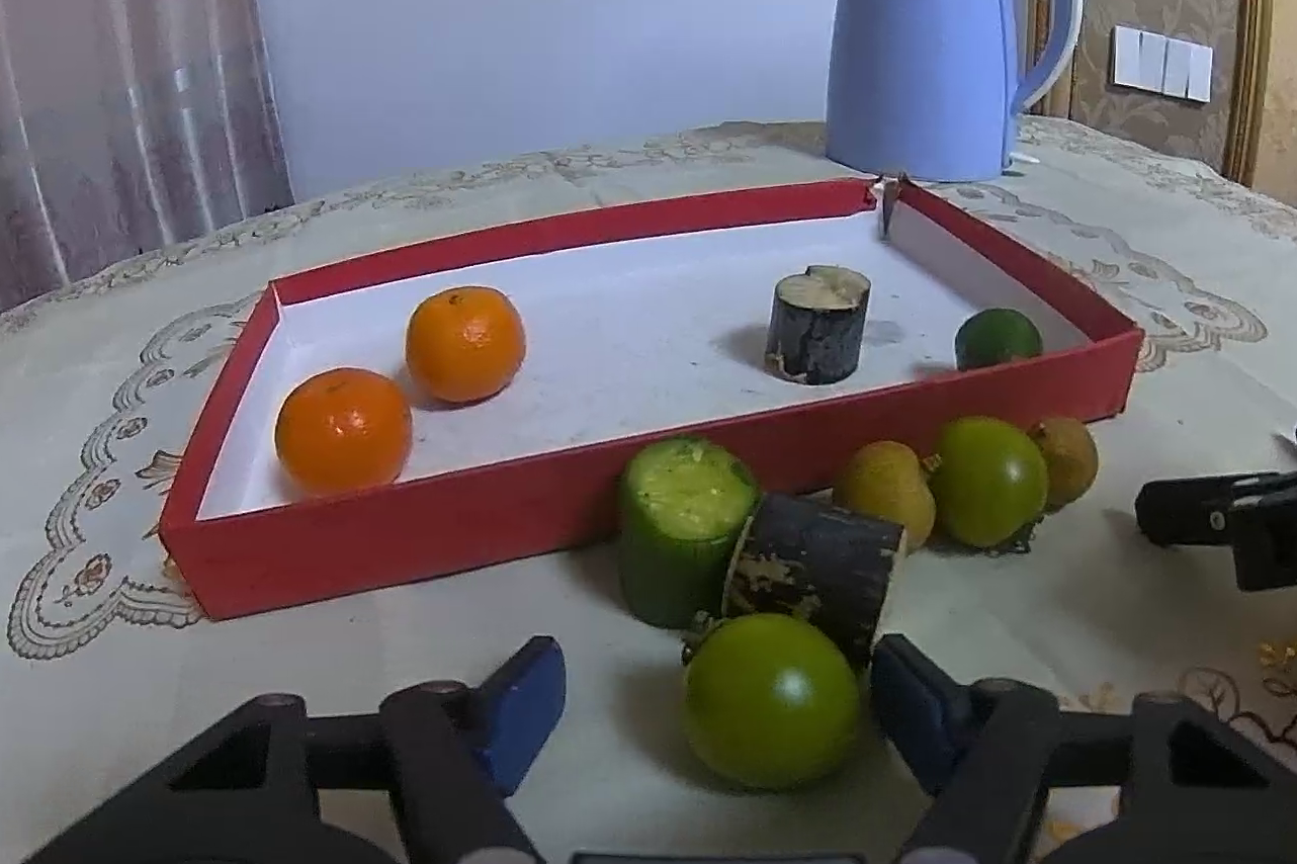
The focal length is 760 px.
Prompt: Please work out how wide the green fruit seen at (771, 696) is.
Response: The breadth of the green fruit seen at (771, 696) is about 0.033 m.

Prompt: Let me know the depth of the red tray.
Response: The camera sees the red tray at a depth of 0.320 m.

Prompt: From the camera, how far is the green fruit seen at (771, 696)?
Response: Measured from the camera, the green fruit seen at (771, 696) is 0.129 m away.

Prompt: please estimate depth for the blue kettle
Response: The blue kettle sits 0.490 m from the camera.

